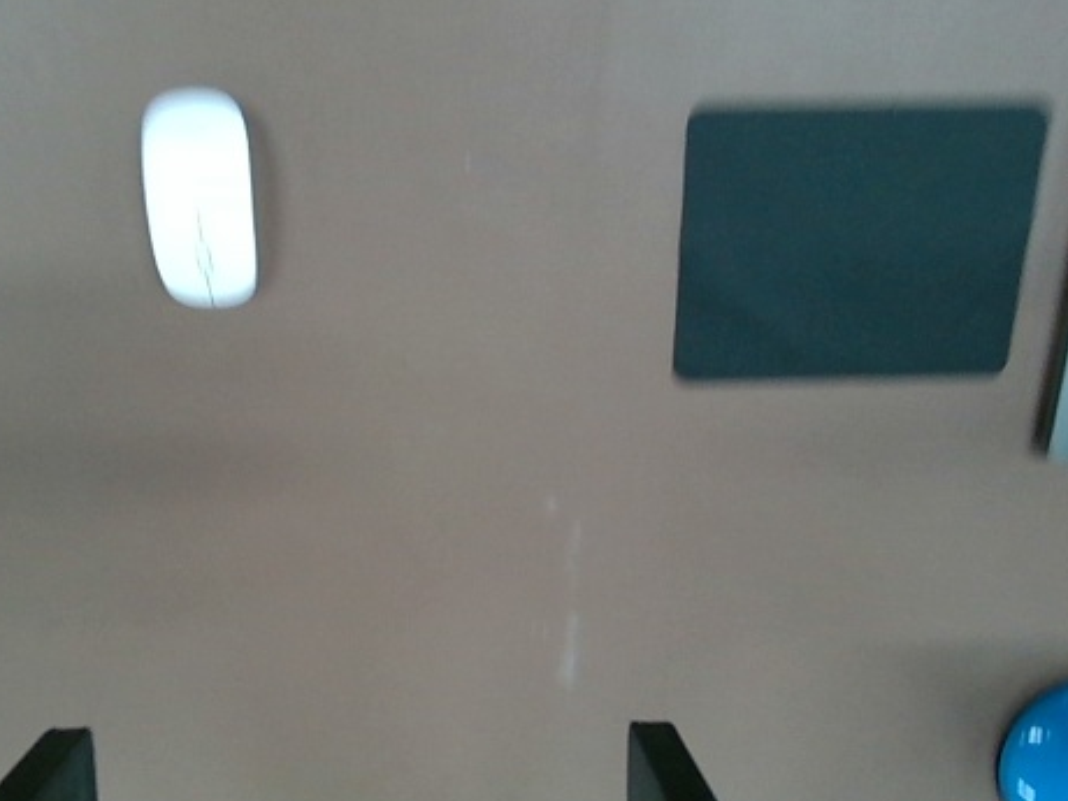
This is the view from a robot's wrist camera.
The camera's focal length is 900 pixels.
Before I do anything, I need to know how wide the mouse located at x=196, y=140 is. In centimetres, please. around 6.0 cm
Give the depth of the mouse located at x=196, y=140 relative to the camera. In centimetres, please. around 49.8 cm
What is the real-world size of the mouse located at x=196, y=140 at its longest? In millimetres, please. around 121 mm
